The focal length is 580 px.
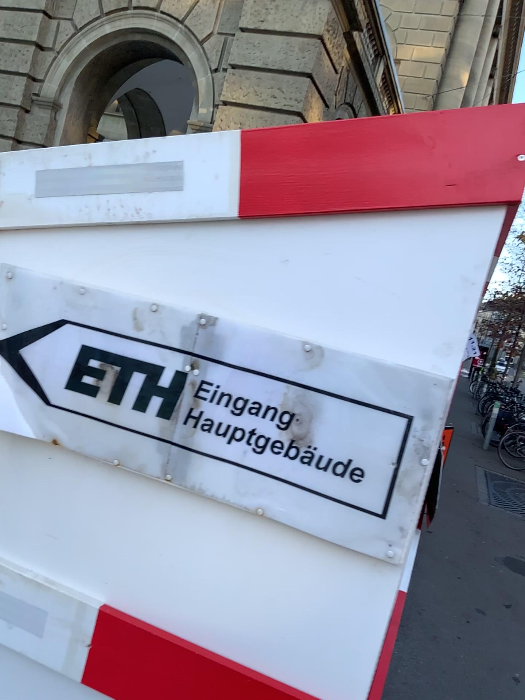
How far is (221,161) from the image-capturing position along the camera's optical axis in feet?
3.24

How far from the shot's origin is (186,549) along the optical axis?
1.02m

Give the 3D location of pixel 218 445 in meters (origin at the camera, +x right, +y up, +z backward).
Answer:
(-0.07, -0.17, -0.96)

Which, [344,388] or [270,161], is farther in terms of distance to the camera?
[270,161]

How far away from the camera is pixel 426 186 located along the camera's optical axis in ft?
2.93

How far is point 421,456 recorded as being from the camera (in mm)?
893

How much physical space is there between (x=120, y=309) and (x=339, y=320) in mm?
375

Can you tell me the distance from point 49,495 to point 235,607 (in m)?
0.41

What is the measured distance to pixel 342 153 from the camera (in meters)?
0.93

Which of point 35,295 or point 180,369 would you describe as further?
point 35,295

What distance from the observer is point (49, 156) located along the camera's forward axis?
3.55 feet

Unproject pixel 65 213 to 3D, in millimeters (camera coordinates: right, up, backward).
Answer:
(-360, 237, -1067)

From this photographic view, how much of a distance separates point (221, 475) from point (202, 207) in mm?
455

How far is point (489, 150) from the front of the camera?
2.84 feet

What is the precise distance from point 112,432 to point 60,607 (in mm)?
355

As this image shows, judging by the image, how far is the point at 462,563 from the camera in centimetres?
472

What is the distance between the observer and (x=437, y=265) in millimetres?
907

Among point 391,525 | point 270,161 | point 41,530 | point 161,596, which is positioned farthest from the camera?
point 41,530

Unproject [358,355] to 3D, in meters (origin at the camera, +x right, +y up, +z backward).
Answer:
(0.15, -0.02, -0.90)

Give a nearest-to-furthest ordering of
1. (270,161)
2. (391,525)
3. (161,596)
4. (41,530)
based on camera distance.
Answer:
(391,525) → (270,161) → (161,596) → (41,530)

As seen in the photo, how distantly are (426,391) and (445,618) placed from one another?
3505mm

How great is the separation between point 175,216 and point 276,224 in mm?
179

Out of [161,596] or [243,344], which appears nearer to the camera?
[243,344]
